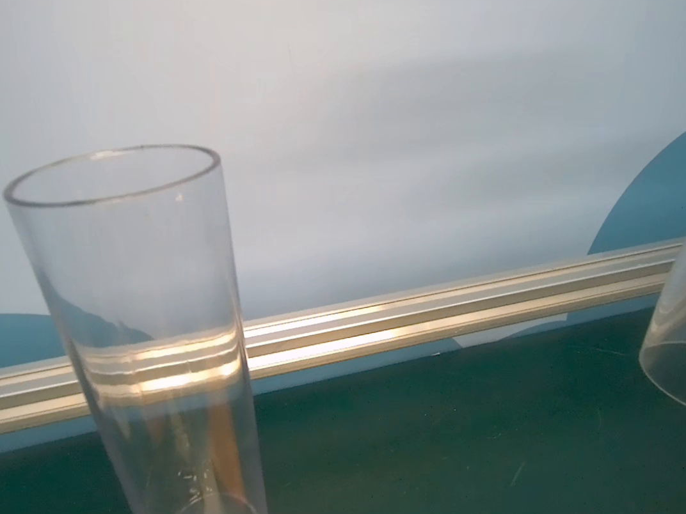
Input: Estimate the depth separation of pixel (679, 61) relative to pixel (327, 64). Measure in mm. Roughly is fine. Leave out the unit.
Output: 96
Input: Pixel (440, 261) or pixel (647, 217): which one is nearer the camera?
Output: pixel (440, 261)
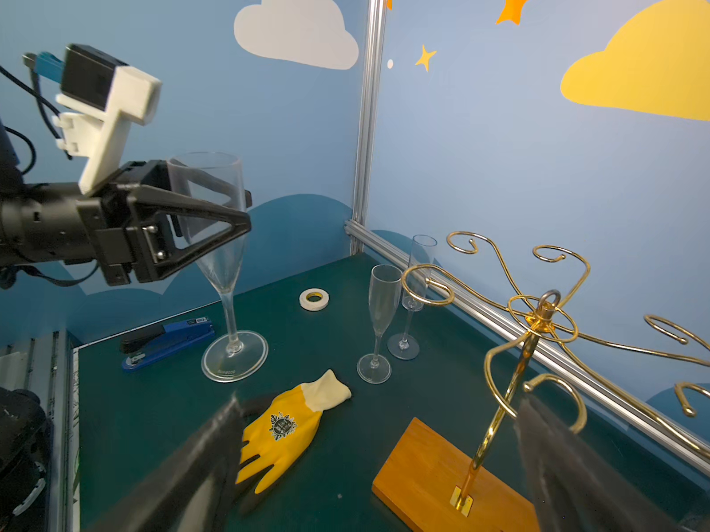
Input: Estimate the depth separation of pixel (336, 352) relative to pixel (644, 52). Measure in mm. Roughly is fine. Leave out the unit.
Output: 262
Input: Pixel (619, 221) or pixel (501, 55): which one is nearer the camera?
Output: pixel (619, 221)
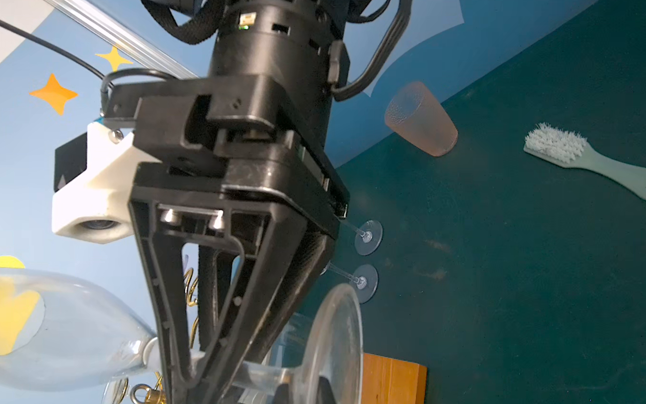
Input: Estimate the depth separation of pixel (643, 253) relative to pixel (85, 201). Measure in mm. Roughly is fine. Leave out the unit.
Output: 202
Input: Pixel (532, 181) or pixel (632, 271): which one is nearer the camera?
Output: pixel (632, 271)
